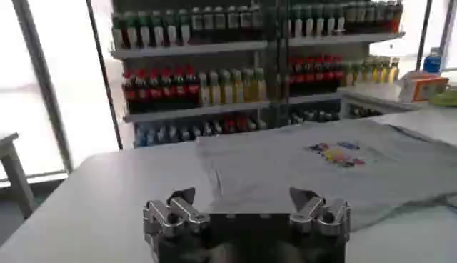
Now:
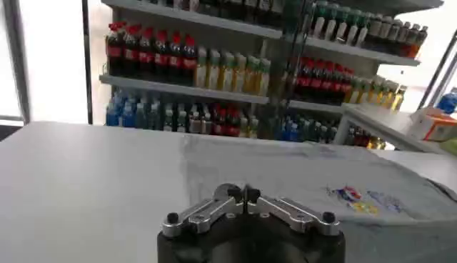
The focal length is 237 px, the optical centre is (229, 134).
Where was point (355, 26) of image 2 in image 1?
[332, 18]
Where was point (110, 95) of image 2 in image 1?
[134, 132]
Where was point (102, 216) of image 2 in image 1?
[149, 196]
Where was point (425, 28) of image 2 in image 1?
[400, 1]
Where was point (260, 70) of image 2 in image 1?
[256, 78]
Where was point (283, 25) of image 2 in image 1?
[265, 35]
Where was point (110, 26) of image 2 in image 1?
[123, 75]
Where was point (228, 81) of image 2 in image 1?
[230, 94]
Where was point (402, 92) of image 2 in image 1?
[396, 64]
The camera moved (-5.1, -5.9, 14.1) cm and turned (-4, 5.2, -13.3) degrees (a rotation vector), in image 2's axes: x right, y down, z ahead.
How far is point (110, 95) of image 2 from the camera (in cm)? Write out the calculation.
Match in image 1: (134, 132)
Lens distortion: small
Without the rotation = (134, 132) rotated by (4, -5.2, 13.3) degrees = (113, 90)
Disparity in y = 90 - 95 = -5 px, too small to triangulate
Estimated depth: about 142.0 cm
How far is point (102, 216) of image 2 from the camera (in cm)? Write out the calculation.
Match in image 1: (149, 196)
Lens distortion: small
Without the rotation = (149, 196) rotated by (4, -5.2, 13.3) degrees = (115, 158)
Disparity in y = 158 - 216 = -58 px
Pixels from centre = 158 - 134 = 24 px
Depth = (focal length * move down - pixels from centre * move ahead) / disparity = (237 * (-5.9) - 24 * 14.1) / (-58) = (-1398.3 - 338.4) / (-58) = -1736.7 / (-58) = 29.9 cm
